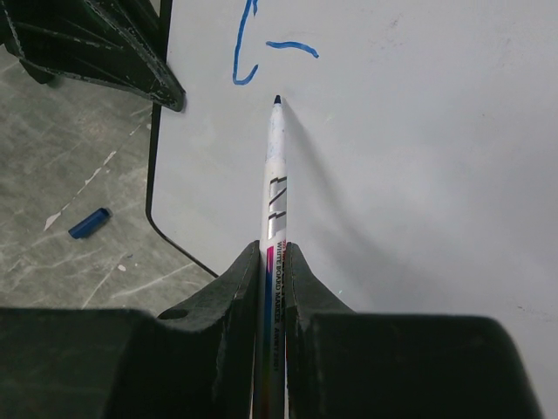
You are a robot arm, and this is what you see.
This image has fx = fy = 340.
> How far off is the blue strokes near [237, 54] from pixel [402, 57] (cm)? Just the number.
7.4
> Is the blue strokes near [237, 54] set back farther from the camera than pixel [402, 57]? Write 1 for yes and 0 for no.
1
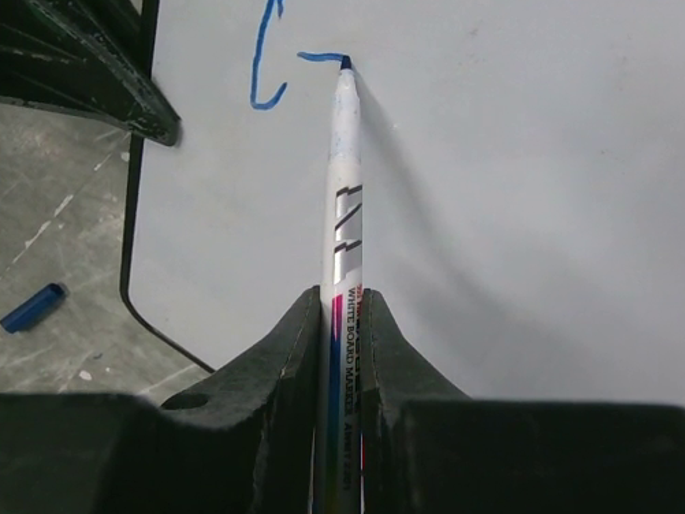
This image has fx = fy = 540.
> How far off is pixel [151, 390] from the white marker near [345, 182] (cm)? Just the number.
26.7
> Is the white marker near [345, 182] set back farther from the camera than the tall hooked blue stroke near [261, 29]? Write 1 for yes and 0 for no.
0
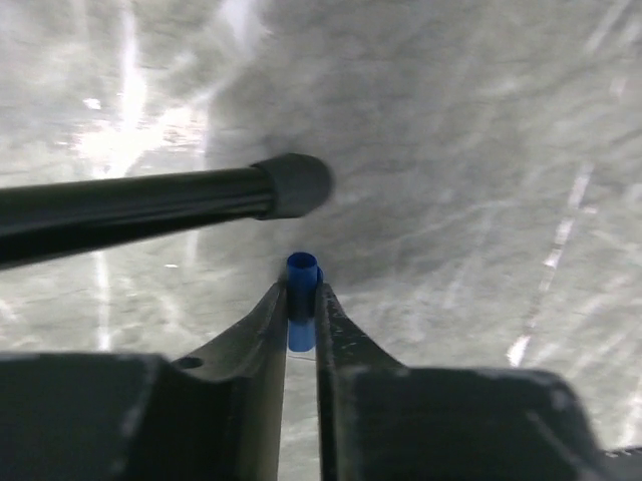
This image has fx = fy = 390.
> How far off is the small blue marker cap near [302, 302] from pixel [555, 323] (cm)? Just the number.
12.3
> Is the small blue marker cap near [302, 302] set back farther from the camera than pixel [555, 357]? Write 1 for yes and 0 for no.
0
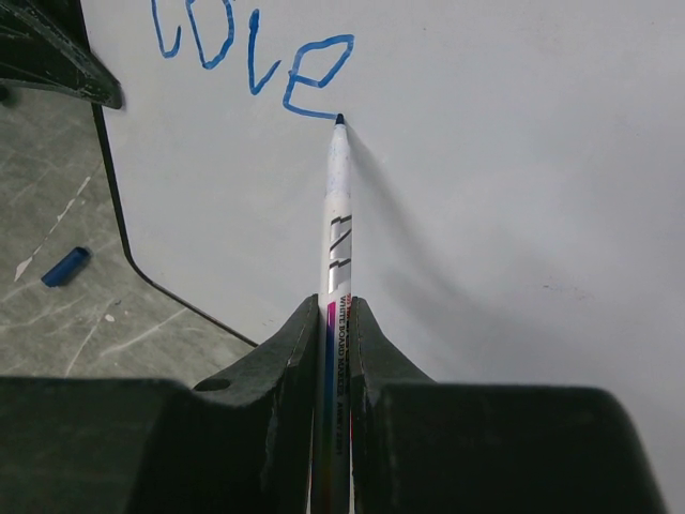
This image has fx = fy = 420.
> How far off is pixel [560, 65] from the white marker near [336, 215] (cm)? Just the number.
7.6
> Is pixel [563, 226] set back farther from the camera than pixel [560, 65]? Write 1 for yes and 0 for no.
1
